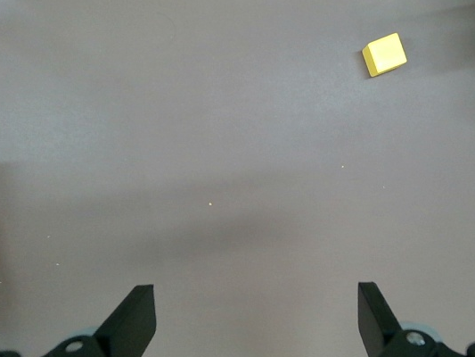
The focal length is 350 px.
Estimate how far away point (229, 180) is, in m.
0.619
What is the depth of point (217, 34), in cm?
59.2
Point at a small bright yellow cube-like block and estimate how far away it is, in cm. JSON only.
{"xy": [385, 55], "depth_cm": 54.5}
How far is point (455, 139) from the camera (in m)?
0.600
